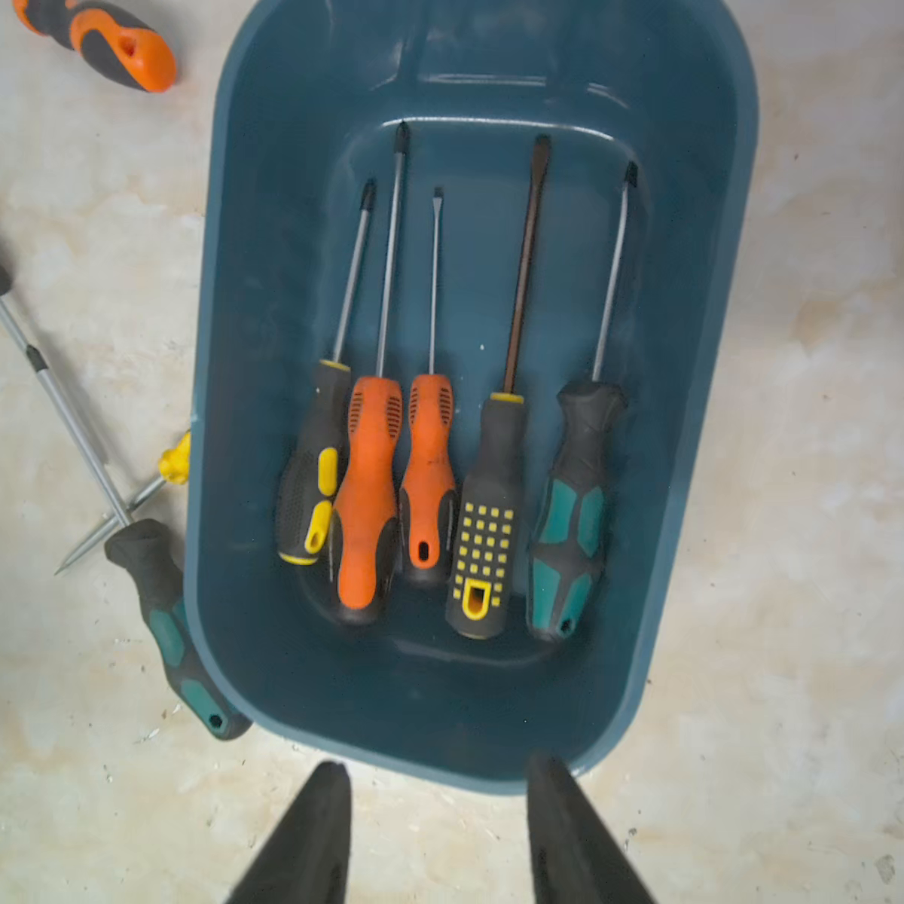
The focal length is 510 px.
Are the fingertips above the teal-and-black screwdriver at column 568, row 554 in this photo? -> no
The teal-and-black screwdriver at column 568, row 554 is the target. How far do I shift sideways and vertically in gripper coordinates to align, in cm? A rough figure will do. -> right by 5 cm; down by 2 cm
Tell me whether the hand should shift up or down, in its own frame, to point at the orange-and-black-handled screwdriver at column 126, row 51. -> up
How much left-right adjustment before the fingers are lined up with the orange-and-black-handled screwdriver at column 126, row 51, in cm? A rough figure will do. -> left by 13 cm
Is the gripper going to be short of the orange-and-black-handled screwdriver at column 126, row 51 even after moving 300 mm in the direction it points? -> no
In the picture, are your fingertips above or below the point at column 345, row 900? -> above
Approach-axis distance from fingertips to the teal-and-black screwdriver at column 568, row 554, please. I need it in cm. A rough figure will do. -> 10 cm
